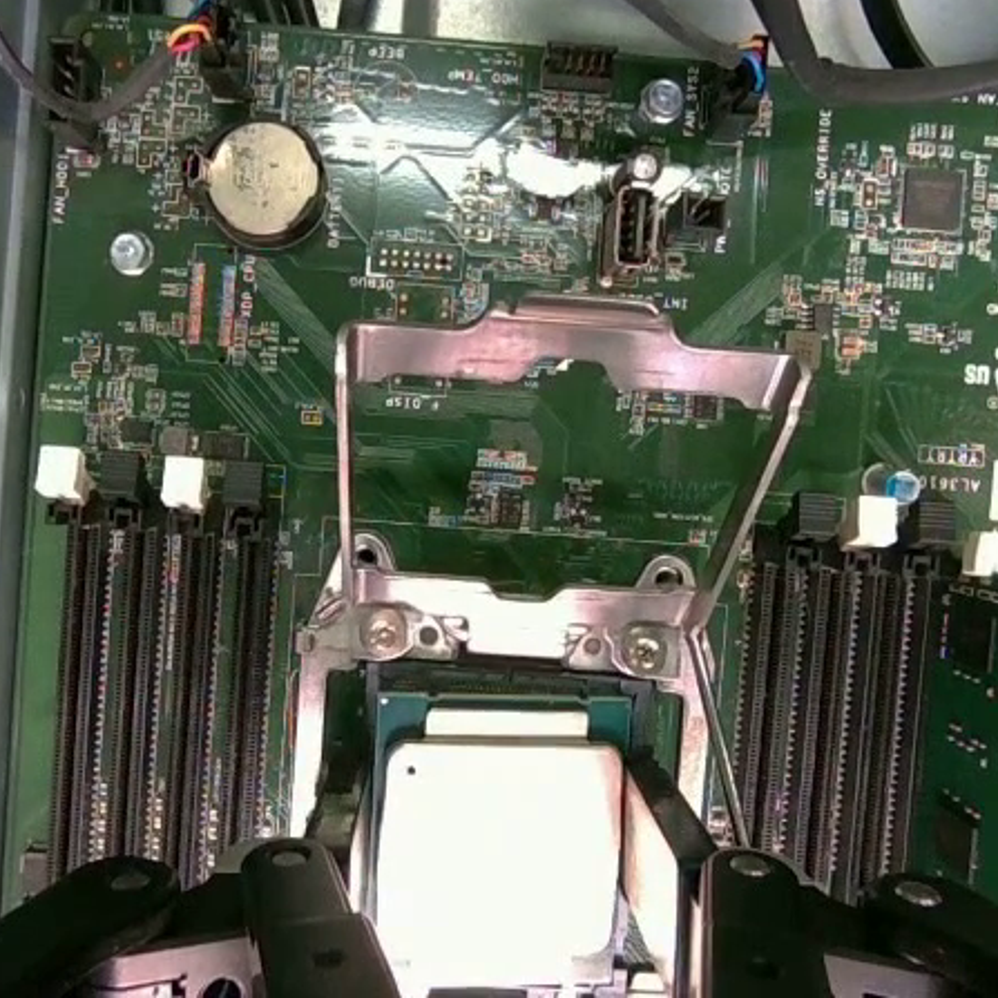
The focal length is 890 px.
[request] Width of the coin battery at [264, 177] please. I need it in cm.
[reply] 2.2
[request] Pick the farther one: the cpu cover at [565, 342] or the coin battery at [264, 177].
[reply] coin battery
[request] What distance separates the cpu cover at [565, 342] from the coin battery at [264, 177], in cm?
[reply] 7.4
